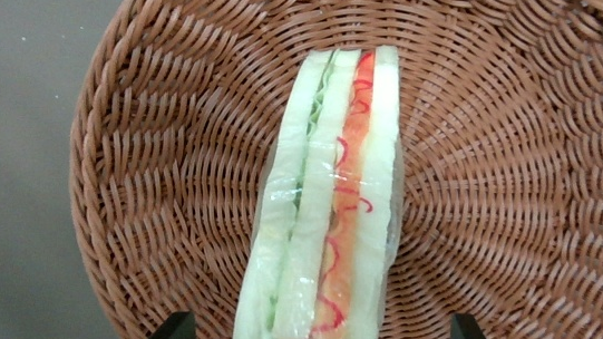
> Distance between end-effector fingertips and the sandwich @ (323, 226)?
Looks like 37mm.
